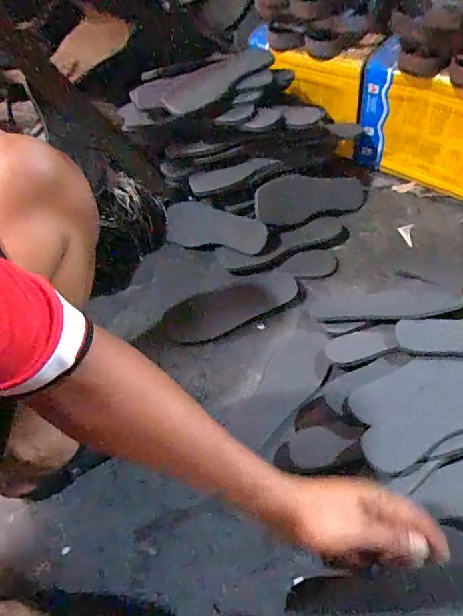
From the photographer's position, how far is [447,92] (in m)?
0.701

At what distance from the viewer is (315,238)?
80.8 cm

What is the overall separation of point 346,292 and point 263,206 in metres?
0.227

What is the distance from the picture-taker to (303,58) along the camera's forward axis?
0.794 meters

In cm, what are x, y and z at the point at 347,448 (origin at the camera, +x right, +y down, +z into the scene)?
(15.5, 18.9, 55.4)

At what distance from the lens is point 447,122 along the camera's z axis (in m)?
0.746

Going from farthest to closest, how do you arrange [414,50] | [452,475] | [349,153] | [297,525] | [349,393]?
1. [349,153]
2. [414,50]
3. [349,393]
4. [452,475]
5. [297,525]

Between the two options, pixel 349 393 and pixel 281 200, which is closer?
pixel 349 393

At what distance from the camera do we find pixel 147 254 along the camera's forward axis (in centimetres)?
86.5

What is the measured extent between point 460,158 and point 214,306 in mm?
542

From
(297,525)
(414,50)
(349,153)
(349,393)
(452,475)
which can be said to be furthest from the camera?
(349,153)

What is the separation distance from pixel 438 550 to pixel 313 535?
0.110m

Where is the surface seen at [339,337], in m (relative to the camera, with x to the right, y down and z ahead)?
(0.177, 0.050, 0.684)

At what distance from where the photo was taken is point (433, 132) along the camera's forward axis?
775 millimetres

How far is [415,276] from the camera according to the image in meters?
0.767

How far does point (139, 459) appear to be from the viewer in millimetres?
369

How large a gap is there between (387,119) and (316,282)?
0.342 m

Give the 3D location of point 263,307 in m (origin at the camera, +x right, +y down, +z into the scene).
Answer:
(0.059, 0.000, 0.764)

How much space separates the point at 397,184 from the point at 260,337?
1.528 ft

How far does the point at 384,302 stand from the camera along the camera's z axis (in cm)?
76.5

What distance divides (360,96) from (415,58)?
0.105 meters

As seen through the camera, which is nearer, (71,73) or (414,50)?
(414,50)

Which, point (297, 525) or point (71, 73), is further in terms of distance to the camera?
point (71, 73)
